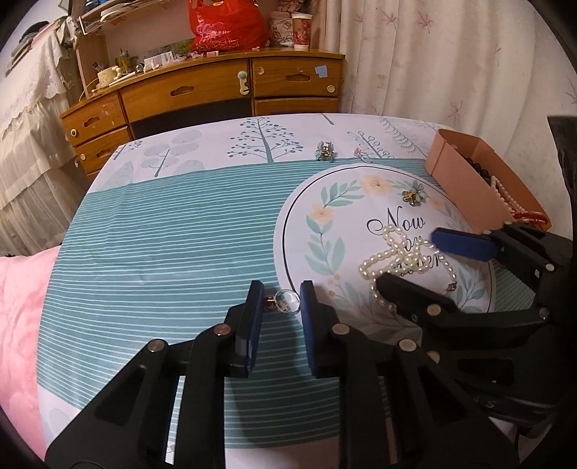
I'm trying to figure out if pixel x=277, y=292 or pixel x=401, y=90 is closer to the camera. Which?
A. pixel x=277, y=292
B. pixel x=401, y=90
Answer: A
Estimate the camera's range to pixel x=206, y=87.
A. 365 millimetres
B. 659 millimetres
Answer: B
Do you think pixel x=351, y=157 or pixel x=408, y=127 is closer to the camera?
A. pixel x=351, y=157
B. pixel x=408, y=127
Answer: A
What's the camera's distance to pixel x=430, y=348?
A. 74 millimetres
B. 162 millimetres
Answer: A
what is distance of pixel x=133, y=342 to the camera
A. 111 millimetres
B. 62 millimetres
Answer: A
Not the pixel distance, the real one: how far is pixel x=408, y=127 from pixel x=133, y=342?
A. 905 millimetres
B. 477 millimetres
Answer: B
